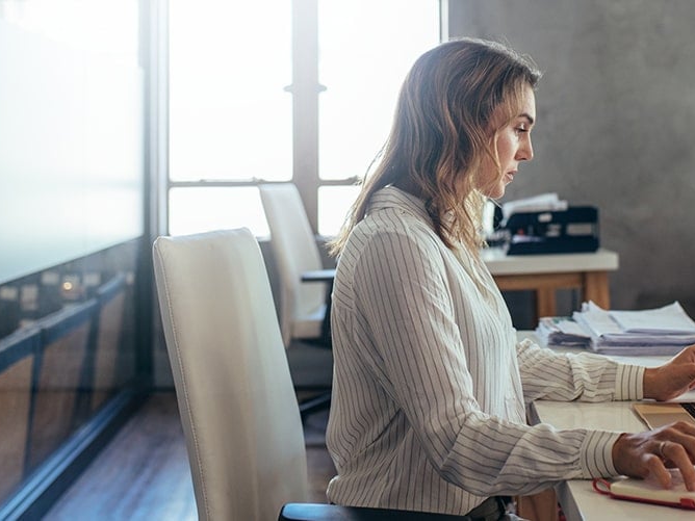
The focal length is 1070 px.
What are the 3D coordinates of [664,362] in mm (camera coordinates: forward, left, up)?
(1857, -551, -177)

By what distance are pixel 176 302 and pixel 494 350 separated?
42cm

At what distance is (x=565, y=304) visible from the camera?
15.7 ft

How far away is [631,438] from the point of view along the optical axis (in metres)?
1.11

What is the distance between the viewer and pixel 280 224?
391 centimetres

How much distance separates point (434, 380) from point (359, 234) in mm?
225

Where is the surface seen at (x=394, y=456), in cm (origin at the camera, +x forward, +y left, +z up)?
(130, -6, -24)

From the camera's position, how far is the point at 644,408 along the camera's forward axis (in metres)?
1.52

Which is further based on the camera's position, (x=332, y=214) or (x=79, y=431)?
(x=332, y=214)

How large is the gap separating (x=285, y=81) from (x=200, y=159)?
1.78 ft

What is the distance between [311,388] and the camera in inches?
194

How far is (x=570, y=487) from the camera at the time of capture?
1113mm

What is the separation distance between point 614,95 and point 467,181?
3.51 meters

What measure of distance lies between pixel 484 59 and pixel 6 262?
1627 mm

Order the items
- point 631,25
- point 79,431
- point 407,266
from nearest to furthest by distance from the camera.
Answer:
1. point 407,266
2. point 79,431
3. point 631,25

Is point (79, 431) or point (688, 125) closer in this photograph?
point (79, 431)

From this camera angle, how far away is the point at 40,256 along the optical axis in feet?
9.67

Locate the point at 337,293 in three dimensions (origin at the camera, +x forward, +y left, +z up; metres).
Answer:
(1.29, 0.01, -0.04)

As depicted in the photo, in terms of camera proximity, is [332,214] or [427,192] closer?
[427,192]

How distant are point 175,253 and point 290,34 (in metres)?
3.88

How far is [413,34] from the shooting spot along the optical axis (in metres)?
4.95

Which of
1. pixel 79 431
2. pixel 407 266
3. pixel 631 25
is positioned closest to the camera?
pixel 407 266

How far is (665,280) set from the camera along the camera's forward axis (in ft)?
15.6
